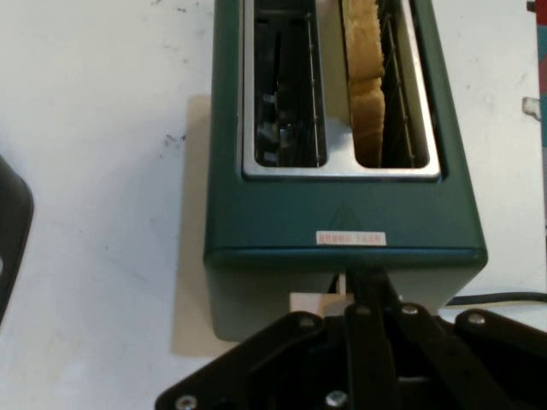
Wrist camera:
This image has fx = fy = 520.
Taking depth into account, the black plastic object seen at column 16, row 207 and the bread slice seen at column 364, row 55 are 270 millimeters apart.
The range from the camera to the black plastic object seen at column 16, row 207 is 366 millimeters.
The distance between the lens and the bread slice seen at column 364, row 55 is 223 millimeters.
